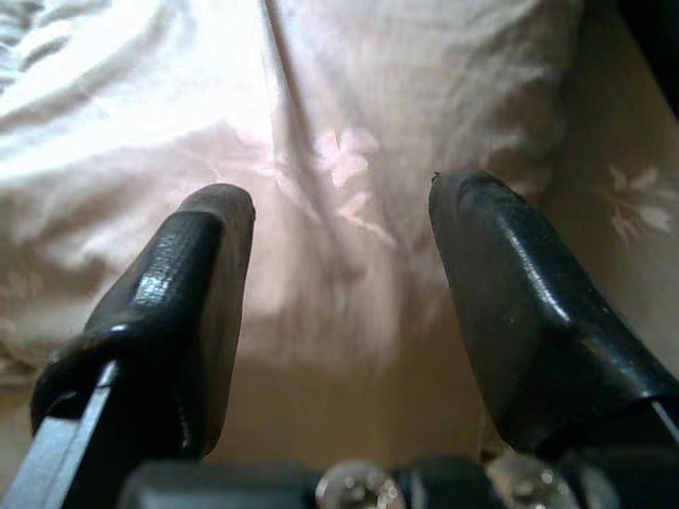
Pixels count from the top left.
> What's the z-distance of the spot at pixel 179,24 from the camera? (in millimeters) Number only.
270
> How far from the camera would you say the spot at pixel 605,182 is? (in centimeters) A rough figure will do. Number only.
32
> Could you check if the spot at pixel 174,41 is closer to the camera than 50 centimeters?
yes
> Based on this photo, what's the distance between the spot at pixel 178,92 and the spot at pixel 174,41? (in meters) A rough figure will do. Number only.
0.05
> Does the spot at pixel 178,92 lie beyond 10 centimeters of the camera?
yes
